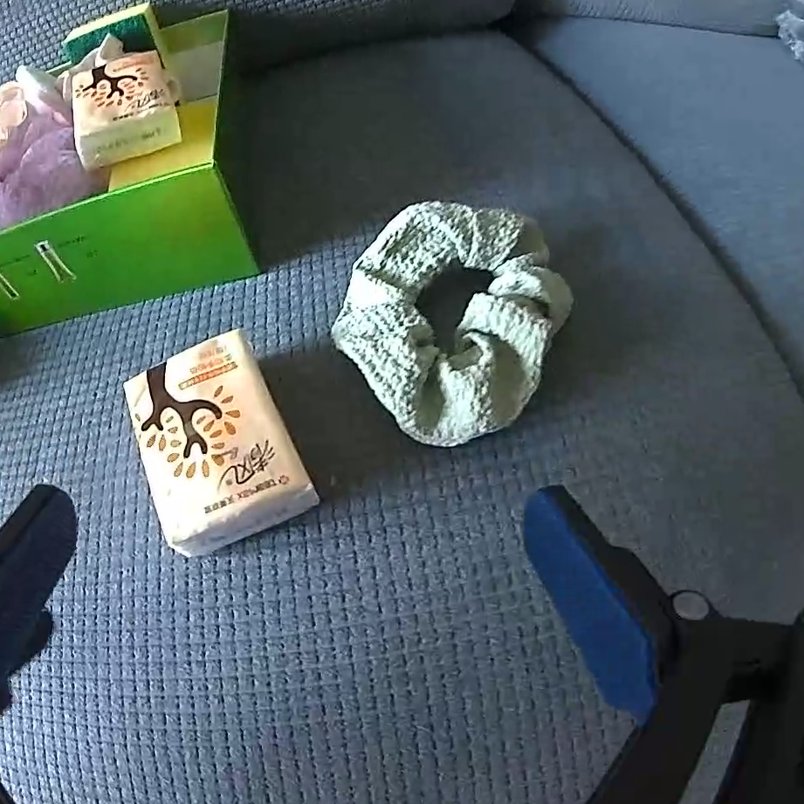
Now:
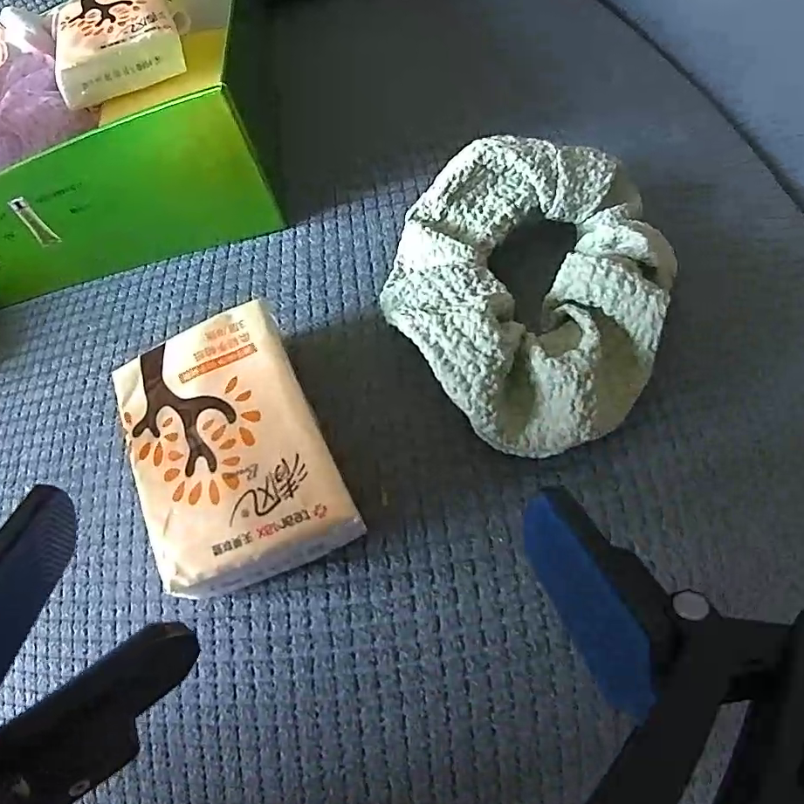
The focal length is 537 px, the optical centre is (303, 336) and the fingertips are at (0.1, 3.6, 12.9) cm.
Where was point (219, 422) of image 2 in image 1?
[209, 418]
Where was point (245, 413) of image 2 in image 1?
[229, 412]
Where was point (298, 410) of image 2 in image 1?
[268, 410]
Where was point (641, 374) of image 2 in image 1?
[529, 384]
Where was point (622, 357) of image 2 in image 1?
[514, 371]
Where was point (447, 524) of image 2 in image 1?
[381, 497]
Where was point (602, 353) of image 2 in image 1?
[496, 367]
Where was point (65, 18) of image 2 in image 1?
[78, 86]
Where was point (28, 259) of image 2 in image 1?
[44, 292]
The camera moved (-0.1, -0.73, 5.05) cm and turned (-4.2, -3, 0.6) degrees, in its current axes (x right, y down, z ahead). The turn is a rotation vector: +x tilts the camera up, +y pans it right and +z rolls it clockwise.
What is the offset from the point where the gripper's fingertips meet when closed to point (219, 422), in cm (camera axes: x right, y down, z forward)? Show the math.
Same point in image 1: (209, 418)
Lens distortion: small
Without the rotation = (209, 418) rotated by (4.2, 3, -0.6) degrees = (239, 378)
Parallax in y = 378 - 422 = -44 px
Pixels from centre = 378 - 336 = 42 px
Depth = (focal length × move down - pixels from centre × move ahead) / parallax = (537 × (-0.73) - 42 × 5.05) / (-44) = (-392.01 - 212.1) / (-44) = -604.11 / (-44) = 13.7 cm
Right of the camera = (x - centre x) × depth / focal length = (219 - 303) × 13.7 / 537 = -2.1 cm
Down from the camera = (y - centre y) × depth / focal length = (422 - 336) × 13.7 / 537 = 2.2 cm
Offset = (right, down, depth) - fingertips = (-2.1, 2.2, 13.7) - (0.1, 3.6, 12.9) = (-2.2, -1.4, 0.8) cm
Between the fingers? maybe
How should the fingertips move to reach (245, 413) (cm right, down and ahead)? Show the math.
Same point in image 1: (229, 412)
Lens distortion: small
Without the rotation = (229, 412) rotated by (4.2, 3, -0.6) degrees = (259, 372)
Parallax in y = 372 - 413 = -41 px
Pixels from centre = 372 - 336 = 36 px
Depth = (focal length × move down - pixels from centre × move ahead) / parallax = (537 × (-0.73) - 36 × 5.05) / (-41) = (-392.01 - 181.8) / (-41) = -573.81 / (-41) = 14.0 cm
Right of the camera = (x - centre x) × depth / focal length = (245 - 303) × 14.0 / 537 = -1.5 cm
Down from the camera = (y - centre y) × depth / focal length = (413 - 336) × 14.0 / 537 = 2.0 cm
Offset = (right, down, depth) - fingertips = (-1.5, 2.0, 14.0) - (0.1, 3.6, 12.9) = (-1.6, -1.6, 1.1) cm
Between the fingers? maybe
